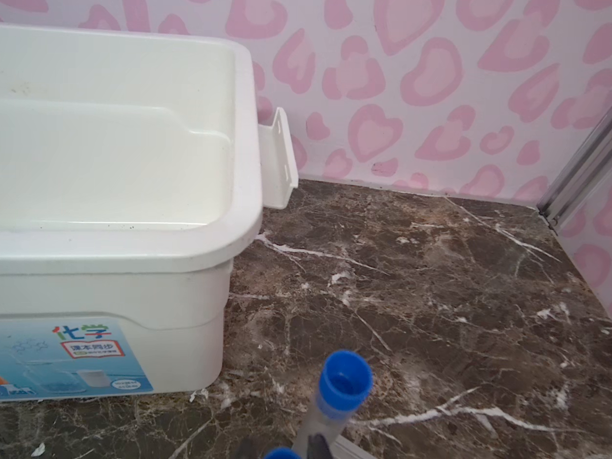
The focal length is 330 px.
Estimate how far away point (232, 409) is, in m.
0.253
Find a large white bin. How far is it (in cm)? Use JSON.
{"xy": [45, 175], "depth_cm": 31.8}
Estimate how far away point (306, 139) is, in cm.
46.5
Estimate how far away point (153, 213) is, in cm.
35.7
